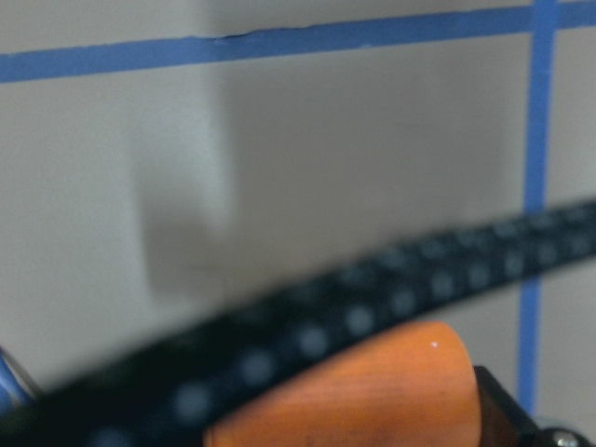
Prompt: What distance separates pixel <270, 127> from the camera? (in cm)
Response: around 17 centimetres

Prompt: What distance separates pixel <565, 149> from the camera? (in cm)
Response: around 18 centimetres

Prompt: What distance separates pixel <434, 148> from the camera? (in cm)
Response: around 18 centimetres

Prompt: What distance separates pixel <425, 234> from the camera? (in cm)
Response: around 19 centimetres

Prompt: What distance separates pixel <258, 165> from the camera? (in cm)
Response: around 17 centimetres

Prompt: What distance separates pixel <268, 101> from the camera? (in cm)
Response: around 17 centimetres

